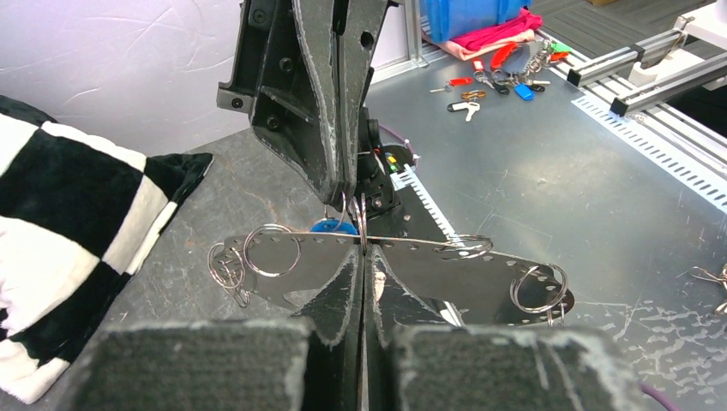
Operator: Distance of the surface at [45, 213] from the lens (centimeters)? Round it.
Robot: 49
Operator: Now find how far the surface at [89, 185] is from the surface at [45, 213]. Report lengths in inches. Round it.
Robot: 3
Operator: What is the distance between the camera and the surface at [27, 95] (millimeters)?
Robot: 648
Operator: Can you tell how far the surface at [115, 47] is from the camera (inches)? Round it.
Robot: 26
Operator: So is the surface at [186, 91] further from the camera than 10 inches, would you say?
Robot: Yes.
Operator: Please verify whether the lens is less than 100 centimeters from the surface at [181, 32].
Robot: Yes.
